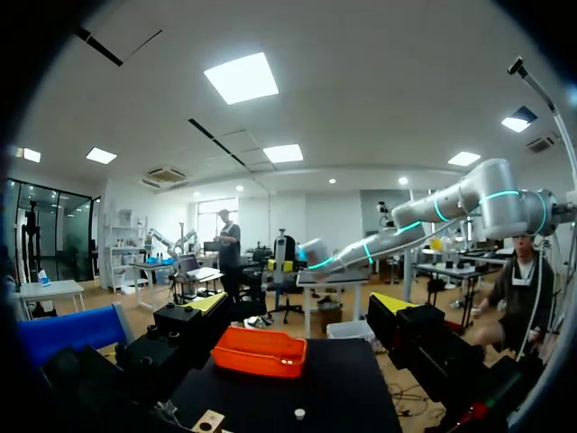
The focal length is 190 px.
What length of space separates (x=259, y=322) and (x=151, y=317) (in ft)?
5.50

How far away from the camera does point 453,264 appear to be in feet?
6.05

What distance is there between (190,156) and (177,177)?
3.768ft

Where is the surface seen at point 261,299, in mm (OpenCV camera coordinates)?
(-368, 745, 1801)

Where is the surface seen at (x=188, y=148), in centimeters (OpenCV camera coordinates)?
(-174.4, -124.2, 253.2)

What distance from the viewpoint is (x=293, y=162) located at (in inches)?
141.80

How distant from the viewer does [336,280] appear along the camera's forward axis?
5.874 feet

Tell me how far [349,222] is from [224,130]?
4017 mm

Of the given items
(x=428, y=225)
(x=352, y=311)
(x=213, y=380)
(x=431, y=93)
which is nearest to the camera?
(x=213, y=380)

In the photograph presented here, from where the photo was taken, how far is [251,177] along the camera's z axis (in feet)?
13.03

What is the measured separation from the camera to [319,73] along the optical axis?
138.0 cm

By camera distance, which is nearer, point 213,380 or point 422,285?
point 213,380

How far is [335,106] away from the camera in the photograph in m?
1.91

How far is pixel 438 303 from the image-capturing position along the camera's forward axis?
2.36 metres

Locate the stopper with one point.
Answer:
(297, 414)

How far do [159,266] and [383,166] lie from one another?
182.65 inches

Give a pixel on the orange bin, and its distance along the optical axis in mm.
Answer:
(260, 350), 553 mm

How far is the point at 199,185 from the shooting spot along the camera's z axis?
13.538 ft

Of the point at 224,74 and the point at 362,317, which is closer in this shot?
the point at 224,74
